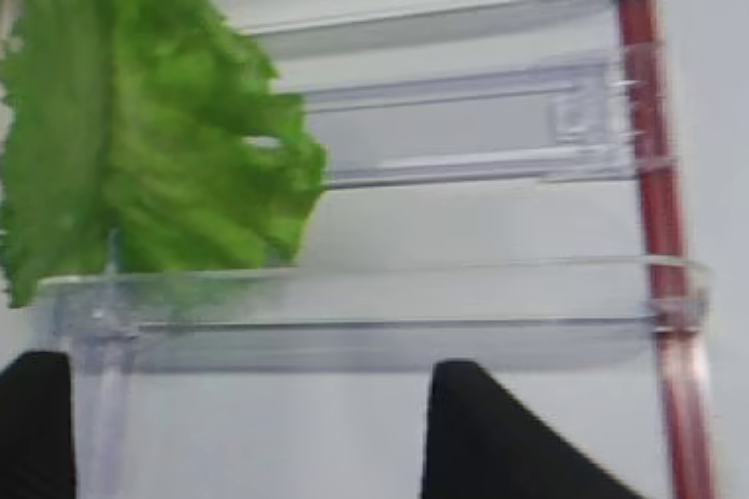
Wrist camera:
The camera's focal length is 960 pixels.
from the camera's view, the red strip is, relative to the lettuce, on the right.
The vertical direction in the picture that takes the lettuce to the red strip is down.
